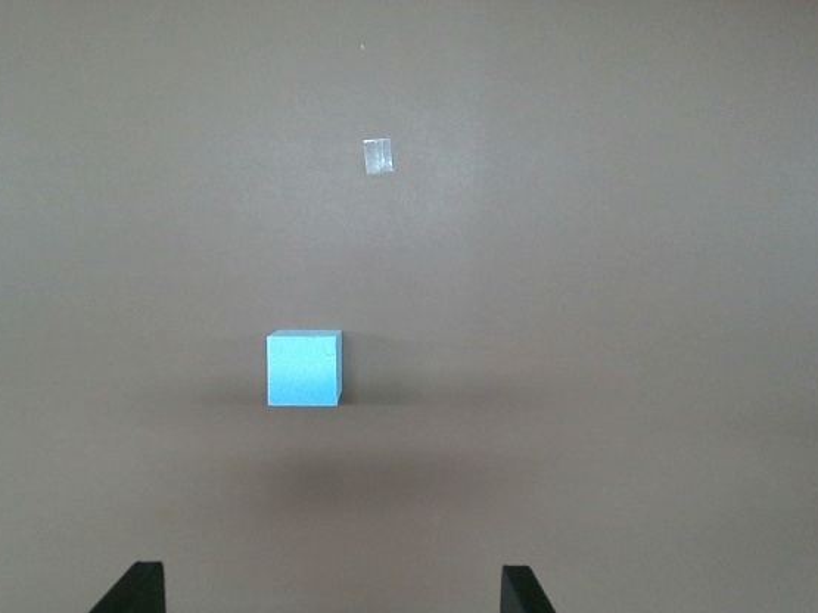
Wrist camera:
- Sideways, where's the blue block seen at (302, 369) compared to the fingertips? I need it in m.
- Left: 0.048 m.
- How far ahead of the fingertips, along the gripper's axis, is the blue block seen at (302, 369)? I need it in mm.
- 322 mm.
